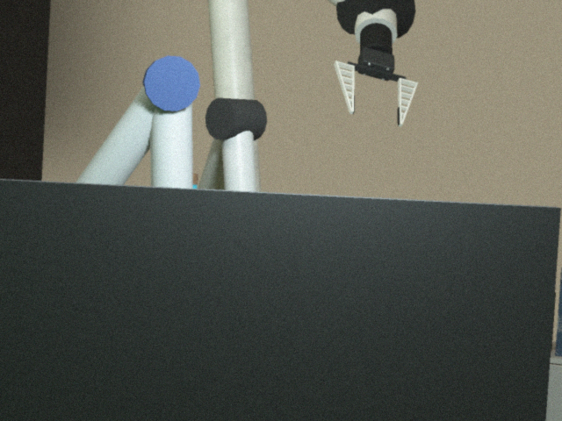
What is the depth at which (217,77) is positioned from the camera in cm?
299.3

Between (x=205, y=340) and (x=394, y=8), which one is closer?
(x=205, y=340)

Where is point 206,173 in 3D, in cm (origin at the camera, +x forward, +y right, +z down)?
(277.1, -12.6, -6.4)

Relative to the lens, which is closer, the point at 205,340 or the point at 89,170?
the point at 205,340

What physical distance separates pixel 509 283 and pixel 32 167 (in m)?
6.00

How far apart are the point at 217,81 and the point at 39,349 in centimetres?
117.6

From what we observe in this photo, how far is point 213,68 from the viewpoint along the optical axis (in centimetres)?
300.2

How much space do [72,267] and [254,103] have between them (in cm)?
84.6

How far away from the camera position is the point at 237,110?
263.9cm

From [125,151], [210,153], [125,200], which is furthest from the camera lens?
[210,153]

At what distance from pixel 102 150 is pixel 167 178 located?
0.12 metres

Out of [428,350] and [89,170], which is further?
[89,170]

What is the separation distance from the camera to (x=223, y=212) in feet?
6.30

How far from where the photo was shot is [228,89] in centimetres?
297.8

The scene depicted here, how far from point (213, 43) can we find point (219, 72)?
2.27 inches

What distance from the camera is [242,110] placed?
264.8cm

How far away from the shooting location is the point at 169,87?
8.118 ft

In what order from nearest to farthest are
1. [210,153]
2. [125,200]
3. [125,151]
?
[125,200] < [125,151] < [210,153]

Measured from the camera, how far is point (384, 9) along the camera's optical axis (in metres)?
2.88

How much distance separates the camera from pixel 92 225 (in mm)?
1899

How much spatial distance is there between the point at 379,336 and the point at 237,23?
1.16 meters

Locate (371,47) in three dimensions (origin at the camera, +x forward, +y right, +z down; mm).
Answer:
(2833, 158, -284)

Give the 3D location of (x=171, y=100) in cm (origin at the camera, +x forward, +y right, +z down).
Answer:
(247.6, -16.6, -16.8)
